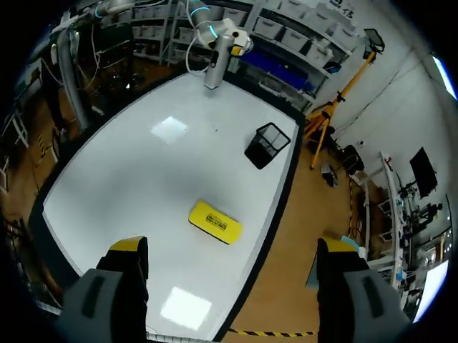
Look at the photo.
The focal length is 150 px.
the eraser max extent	11 centimeters
